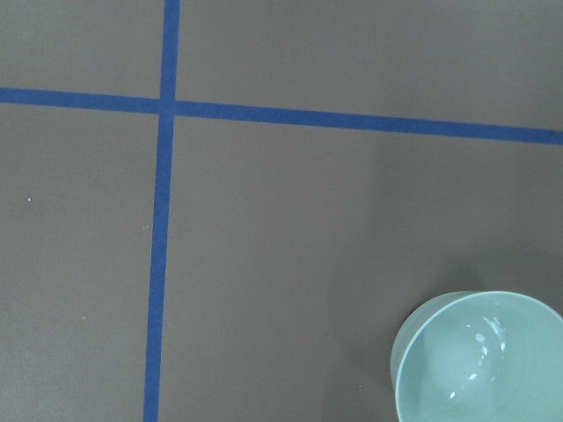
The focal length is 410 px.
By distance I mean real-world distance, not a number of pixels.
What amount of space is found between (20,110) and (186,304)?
17.0 centimetres

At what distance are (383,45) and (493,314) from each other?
0.655 ft

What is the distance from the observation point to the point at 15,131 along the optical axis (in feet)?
0.883

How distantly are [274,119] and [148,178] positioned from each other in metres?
0.095

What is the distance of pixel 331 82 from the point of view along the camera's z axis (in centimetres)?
27.8

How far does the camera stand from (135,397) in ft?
0.927

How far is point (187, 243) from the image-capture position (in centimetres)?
27.9

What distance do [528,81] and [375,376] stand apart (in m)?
0.234

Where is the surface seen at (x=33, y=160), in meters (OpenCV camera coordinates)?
(-0.165, -0.035, 0.271)

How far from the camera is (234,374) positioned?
28.5 centimetres

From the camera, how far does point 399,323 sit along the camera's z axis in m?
0.291

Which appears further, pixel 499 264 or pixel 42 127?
pixel 499 264

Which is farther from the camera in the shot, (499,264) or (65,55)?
(499,264)

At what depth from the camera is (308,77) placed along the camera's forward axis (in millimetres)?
277

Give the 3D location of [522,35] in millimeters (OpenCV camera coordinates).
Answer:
(168, -123, 282)

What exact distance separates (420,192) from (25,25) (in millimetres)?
287

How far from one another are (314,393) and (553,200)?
21.8cm

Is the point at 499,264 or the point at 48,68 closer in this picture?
the point at 48,68

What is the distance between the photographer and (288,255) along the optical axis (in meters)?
0.283

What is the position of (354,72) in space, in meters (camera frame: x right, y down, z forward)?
(0.050, -0.096, 0.278)

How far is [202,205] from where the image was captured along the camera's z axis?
0.278 metres
